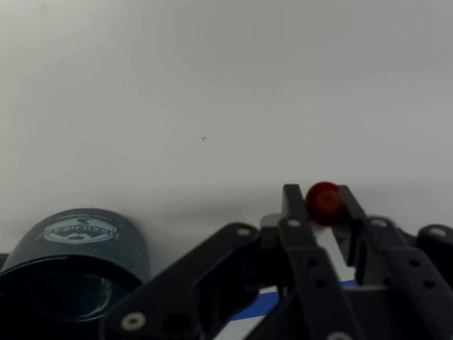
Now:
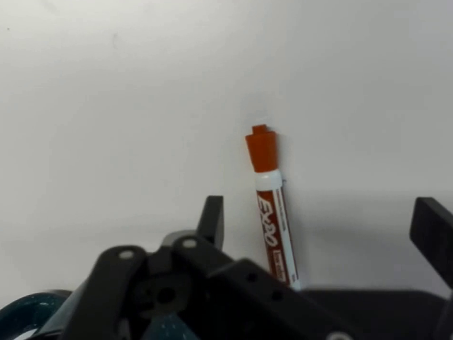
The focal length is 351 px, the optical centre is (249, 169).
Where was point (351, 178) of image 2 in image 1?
[257, 140]
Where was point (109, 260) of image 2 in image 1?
on the gripper
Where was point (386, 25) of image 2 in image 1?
[281, 22]
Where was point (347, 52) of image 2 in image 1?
[253, 40]
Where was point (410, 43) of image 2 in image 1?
[297, 37]
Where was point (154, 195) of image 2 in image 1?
[89, 159]
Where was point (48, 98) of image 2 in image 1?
out of view
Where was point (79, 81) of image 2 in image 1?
[9, 49]
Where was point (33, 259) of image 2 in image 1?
out of view
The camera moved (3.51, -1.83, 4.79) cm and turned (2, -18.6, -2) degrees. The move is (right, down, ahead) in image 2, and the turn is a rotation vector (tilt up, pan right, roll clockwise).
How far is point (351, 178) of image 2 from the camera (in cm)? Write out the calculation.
Match in image 1: (257, 140)
Lens distortion: small
Without the rotation = (257, 140) rotated by (-2, 18.6, 2) degrees = (377, 153)
Shift in x = 377 - 351 = 26 px
Pixels from centre = 377 - 249 = 128 px
Depth = (focal length * move right - pixels from centre * move ahead) / shift = (351 * 3.51 - 128 * 4.79) / 26 = (1232.01 - 613.12) / 26 = 618.89 / 26 = 23.8 cm
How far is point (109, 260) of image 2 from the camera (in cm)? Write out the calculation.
Match in image 1: it moves with the camera, so can't triangulate
Estimated depth: about 10.5 cm
